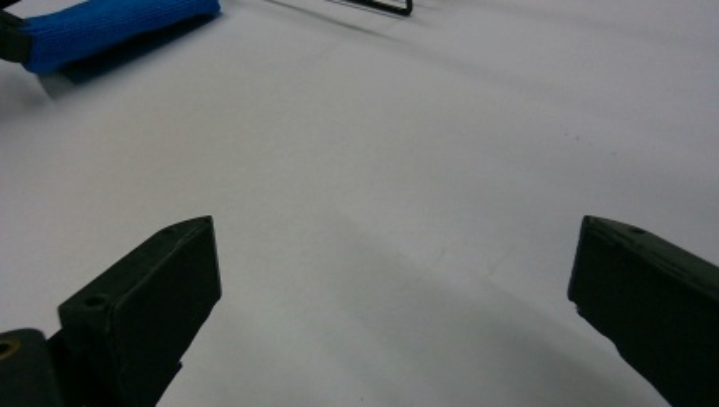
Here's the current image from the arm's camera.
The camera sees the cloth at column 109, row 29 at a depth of 27.7 cm.
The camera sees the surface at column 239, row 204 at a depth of 17.9 cm.
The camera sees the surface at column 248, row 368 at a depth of 13.1 cm.
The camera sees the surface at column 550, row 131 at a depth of 16.5 cm.
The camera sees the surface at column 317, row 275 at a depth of 14.7 cm.
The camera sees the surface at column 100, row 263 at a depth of 17.6 cm.
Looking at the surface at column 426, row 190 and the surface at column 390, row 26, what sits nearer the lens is the surface at column 426, row 190.
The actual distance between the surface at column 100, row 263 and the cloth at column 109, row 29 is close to 20.0 cm.
